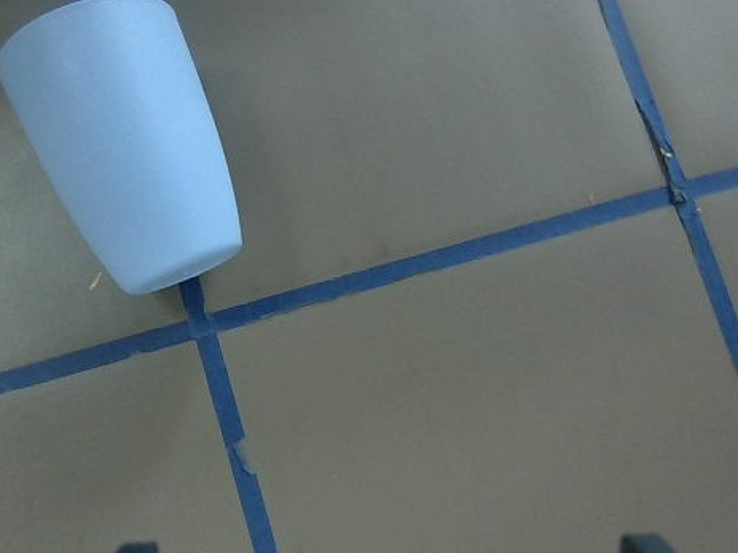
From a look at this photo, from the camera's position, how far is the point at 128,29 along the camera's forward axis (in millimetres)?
283

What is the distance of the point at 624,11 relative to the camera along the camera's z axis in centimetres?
38.7

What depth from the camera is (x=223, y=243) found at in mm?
297

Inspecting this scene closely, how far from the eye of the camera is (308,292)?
1.134 feet

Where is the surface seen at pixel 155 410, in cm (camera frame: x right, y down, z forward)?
(-9.7, 6.1, 33.0)

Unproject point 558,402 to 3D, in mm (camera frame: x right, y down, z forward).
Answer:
(88, 59, 348)

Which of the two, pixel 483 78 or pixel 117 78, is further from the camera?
pixel 483 78

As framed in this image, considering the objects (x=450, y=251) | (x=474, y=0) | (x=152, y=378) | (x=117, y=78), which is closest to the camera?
(x=117, y=78)

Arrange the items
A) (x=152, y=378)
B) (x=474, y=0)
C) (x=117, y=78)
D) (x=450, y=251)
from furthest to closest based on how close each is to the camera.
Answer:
(x=474, y=0), (x=450, y=251), (x=152, y=378), (x=117, y=78)

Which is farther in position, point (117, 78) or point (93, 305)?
point (93, 305)

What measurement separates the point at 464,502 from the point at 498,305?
0.092m

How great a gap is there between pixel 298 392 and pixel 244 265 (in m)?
0.065

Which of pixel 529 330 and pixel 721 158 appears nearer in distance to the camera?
pixel 529 330

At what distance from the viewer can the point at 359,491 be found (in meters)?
0.332

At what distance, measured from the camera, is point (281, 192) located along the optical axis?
35.3 cm

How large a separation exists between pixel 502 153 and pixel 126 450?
0.226 metres

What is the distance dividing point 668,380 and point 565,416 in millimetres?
53

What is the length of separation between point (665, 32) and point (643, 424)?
198 mm

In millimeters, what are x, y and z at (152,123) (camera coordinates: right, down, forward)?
(-84, -60, 285)

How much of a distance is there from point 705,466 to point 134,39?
1.025ft

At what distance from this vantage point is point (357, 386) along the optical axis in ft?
1.117

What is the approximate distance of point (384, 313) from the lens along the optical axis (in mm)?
348

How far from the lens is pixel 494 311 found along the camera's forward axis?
35.3cm
